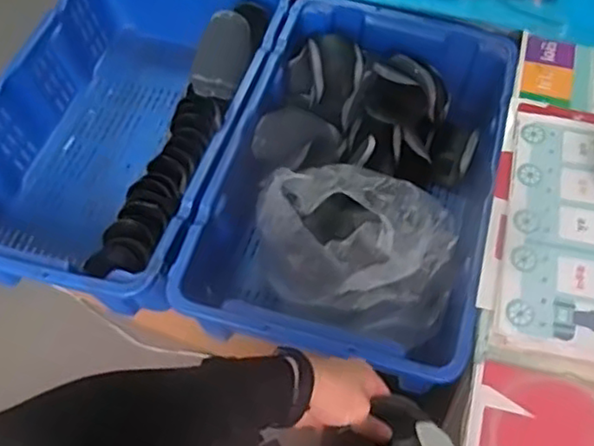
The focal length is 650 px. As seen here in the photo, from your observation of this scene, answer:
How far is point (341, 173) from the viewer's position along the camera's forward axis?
3.522ft

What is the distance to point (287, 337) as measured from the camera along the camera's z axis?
915mm

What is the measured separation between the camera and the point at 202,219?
1021mm

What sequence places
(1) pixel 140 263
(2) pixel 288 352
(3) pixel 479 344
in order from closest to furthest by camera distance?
(2) pixel 288 352 < (3) pixel 479 344 < (1) pixel 140 263

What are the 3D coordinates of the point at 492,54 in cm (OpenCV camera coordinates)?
(36.6, -31.6, 118.3)

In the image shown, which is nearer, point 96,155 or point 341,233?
point 341,233

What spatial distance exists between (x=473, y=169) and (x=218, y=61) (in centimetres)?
50.3

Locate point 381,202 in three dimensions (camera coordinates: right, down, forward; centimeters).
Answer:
(13.4, -3.2, 101.5)

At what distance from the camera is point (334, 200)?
104.9 cm

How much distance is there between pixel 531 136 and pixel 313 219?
1.257 ft

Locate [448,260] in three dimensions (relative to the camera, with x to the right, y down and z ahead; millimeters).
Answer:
(248, 61, 1048)

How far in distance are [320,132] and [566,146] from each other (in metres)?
0.417

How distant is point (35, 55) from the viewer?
4.043 feet

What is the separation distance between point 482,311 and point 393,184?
9.84 inches

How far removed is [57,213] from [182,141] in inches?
11.42

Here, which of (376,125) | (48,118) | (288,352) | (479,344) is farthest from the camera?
(48,118)

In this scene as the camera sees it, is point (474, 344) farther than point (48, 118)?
No

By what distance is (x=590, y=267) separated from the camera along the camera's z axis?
92.0 cm

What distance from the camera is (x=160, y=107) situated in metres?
1.357

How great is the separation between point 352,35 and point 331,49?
0.186 ft

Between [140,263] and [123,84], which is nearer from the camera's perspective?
[140,263]

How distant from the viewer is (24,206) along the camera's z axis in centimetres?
125.2

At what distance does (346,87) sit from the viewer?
1.210 meters
